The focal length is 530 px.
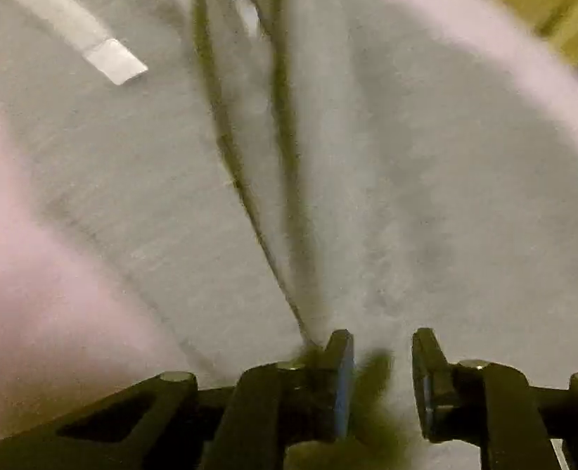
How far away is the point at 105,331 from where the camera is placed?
125 millimetres

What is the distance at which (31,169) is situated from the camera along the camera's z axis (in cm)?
13.7

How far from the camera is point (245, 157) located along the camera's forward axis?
16.6 cm

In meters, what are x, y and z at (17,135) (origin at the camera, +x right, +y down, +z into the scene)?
(-0.081, -0.028, 0.139)

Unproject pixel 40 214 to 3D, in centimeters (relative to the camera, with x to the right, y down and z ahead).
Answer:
(-6.8, -0.5, 13.1)

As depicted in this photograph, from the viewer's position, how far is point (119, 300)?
0.131 m

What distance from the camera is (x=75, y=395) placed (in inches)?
4.47

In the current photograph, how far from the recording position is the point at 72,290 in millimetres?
125

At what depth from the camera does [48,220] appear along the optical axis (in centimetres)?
13.2

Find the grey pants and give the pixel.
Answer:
(155,142)

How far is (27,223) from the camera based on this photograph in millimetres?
128
